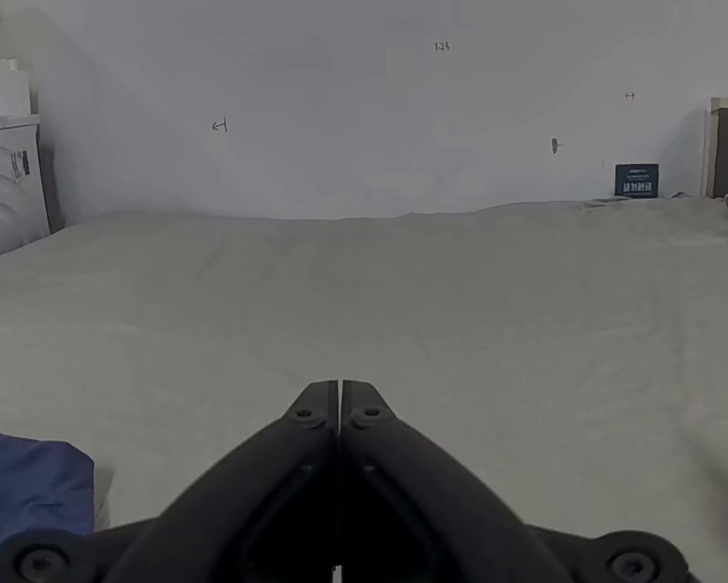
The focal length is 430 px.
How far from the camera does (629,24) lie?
99.5cm

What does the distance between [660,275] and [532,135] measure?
2.111ft

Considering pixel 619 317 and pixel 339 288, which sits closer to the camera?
pixel 619 317

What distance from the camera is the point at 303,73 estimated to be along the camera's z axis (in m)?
1.078

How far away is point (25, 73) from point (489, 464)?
155.3 cm

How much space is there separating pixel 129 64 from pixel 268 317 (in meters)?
1.015

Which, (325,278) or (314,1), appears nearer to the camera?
(325,278)

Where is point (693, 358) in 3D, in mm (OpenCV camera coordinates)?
(411, 107, 448)

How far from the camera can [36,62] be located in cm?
103.8

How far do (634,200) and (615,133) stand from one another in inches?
8.55

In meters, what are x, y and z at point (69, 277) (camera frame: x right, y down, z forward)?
(-0.552, -0.001, 0.698)

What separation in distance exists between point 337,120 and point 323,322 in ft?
2.417

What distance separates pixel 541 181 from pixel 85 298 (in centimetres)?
119.2

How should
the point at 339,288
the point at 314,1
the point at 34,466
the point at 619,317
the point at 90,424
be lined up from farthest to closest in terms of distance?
the point at 314,1 → the point at 339,288 → the point at 619,317 → the point at 90,424 → the point at 34,466

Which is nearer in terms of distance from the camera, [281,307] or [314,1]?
[281,307]

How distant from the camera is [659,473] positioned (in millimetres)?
316

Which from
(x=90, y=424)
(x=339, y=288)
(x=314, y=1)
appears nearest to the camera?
(x=90, y=424)

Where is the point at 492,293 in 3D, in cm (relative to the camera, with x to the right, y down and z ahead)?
(20.2, 0.8, 67.1)

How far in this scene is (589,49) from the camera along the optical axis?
1.035 m

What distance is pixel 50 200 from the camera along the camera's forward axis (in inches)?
48.89

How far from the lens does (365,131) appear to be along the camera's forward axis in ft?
3.755

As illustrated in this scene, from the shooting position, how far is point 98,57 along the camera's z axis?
1043 millimetres

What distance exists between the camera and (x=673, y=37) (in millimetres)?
1000
